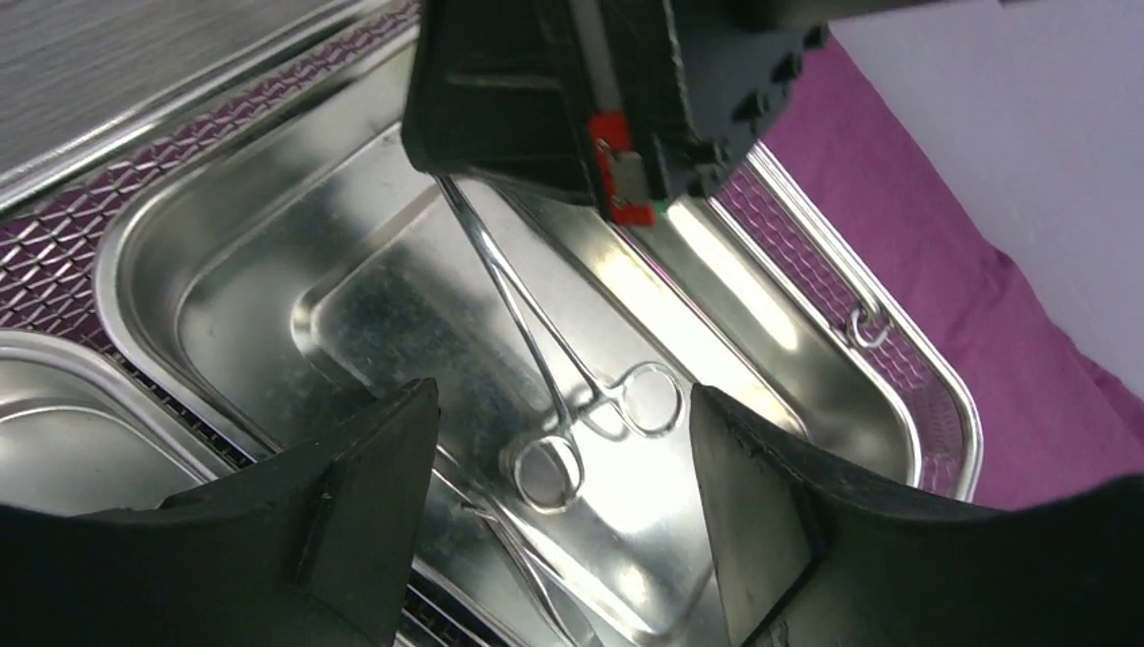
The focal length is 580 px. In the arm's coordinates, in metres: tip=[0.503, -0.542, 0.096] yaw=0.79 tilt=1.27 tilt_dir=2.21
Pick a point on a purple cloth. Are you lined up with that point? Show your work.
Purple cloth: at (1062, 414)
Spot straight below the gripper: (488, 434)
Error right in the image: about 0.391 m
Error up in the image: about 0.044 m
Image right, in the arm's axes = (cos(yaw), sin(yaw)) = (cos(0.79), sin(0.79)) = (0.704, 0.710)
Image up, in the arm's axes = (-sin(yaw), cos(yaw)) = (-0.710, 0.704)
Move = error right * image right + error up * image up = 0.391 * (0.704, 0.710) + 0.044 * (-0.710, 0.704) = (0.244, 0.309) m
New position = tip + move = (0.503, -0.542) + (0.244, 0.309) = (0.747, -0.233) m
Length of the move = sqrt(0.244^2 + 0.309^2) = 0.394 m
Lined up (within 0.02 m)? 0.394 >= 0.02, so no
